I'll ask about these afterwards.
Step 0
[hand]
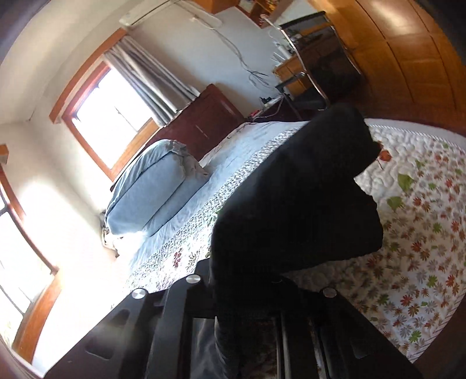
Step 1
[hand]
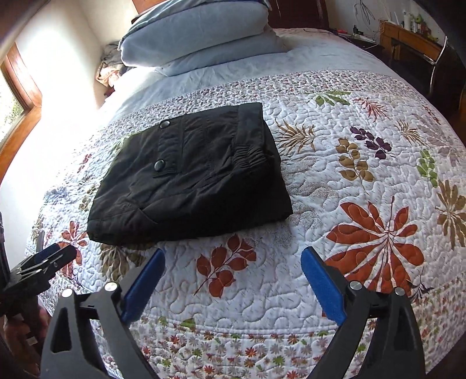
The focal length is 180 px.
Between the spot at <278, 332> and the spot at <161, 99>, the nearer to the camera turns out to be the spot at <278, 332>.
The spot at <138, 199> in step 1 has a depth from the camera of 0.2 m.
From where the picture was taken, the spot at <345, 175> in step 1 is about 0.2 m away.
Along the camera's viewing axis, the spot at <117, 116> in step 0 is 1.6 m out.
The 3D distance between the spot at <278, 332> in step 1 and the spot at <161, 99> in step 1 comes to 0.7 m.
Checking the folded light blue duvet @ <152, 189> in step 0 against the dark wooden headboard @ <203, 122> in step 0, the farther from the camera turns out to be the dark wooden headboard.
